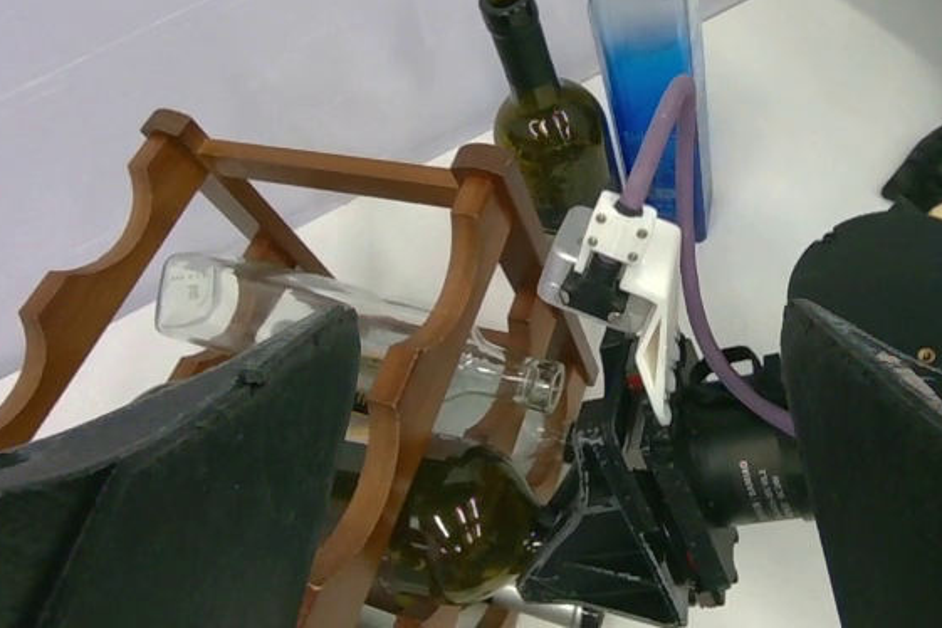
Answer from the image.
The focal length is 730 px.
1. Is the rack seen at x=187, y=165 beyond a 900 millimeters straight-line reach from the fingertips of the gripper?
No
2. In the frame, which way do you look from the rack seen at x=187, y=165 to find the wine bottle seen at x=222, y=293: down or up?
Down
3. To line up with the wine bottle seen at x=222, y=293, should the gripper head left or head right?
Left
